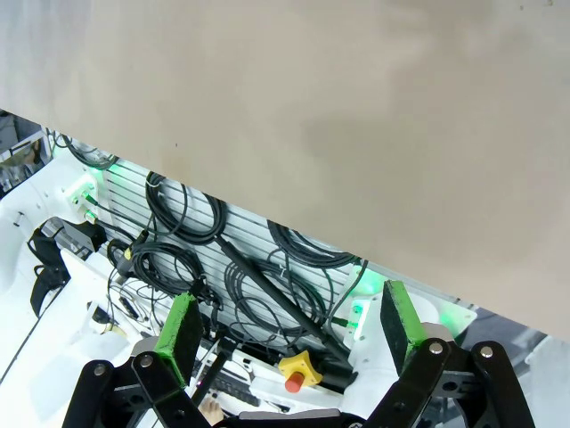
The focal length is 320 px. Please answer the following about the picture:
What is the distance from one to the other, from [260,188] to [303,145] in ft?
0.260

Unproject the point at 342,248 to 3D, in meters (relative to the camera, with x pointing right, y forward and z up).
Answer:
(0.070, 0.341, -0.028)

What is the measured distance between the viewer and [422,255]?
294 mm

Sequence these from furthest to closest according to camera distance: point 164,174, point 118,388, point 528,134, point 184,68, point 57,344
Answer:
point 57,344, point 164,174, point 184,68, point 528,134, point 118,388

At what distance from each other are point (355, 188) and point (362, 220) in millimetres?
35

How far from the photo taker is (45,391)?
2.095 ft

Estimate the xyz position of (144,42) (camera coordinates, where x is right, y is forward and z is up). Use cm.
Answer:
(-16.0, 33.0, 21.7)

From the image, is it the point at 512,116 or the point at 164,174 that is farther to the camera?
the point at 164,174

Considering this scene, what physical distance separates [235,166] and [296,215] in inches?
3.45

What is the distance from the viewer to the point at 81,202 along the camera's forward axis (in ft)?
2.053

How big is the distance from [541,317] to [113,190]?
2.428 feet

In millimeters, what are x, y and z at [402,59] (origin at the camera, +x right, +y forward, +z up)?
(95, 213, 124)

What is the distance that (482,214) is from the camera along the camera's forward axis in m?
0.240

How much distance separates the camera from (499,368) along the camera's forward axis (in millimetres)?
72

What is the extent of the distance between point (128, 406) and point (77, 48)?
501 millimetres

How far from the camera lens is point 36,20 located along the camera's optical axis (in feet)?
1.154

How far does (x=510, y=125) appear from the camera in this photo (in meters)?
0.192

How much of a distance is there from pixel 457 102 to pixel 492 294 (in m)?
0.192

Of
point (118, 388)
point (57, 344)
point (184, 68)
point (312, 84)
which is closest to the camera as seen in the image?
point (118, 388)

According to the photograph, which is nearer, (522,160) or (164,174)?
(522,160)

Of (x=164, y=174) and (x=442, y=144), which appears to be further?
(x=164, y=174)

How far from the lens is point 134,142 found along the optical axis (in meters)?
0.440

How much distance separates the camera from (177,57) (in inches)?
12.54
